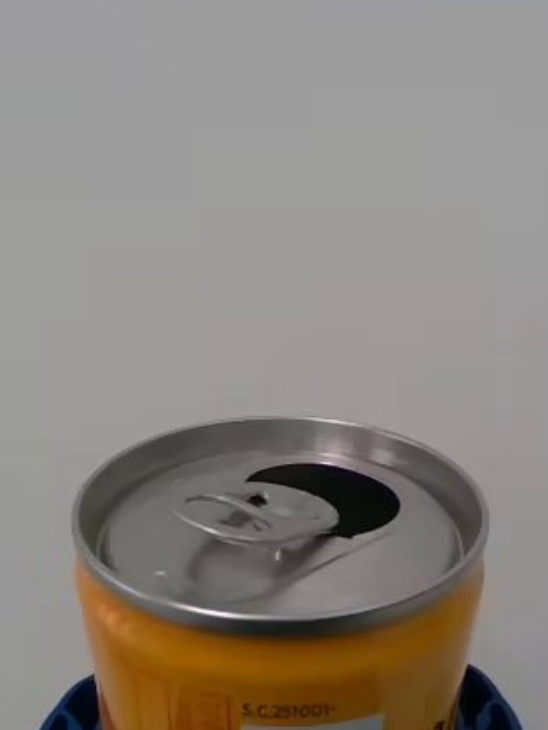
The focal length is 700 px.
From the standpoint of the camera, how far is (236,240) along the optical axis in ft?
0.829

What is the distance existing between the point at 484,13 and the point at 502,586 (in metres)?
0.190

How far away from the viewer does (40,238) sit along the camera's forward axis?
10.36 inches

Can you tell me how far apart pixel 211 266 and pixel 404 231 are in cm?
6.8

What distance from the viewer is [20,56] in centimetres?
25.8

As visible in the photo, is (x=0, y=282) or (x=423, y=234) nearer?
(x=423, y=234)

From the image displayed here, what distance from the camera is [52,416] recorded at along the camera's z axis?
267mm

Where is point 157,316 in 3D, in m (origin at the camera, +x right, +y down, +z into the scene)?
(-0.042, -0.017, 0.259)

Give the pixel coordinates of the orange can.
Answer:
[284,666]

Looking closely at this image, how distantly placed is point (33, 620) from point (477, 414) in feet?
0.617

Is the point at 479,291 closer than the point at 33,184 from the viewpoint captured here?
Yes

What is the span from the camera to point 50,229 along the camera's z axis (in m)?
0.262

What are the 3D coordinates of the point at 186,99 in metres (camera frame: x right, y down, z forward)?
(-0.030, -0.091, 0.252)

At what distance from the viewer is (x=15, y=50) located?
258 millimetres

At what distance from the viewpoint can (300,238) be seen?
249mm

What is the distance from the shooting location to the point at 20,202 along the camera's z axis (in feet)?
0.862

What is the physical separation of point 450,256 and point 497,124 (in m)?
0.044

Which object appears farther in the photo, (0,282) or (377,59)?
(0,282)
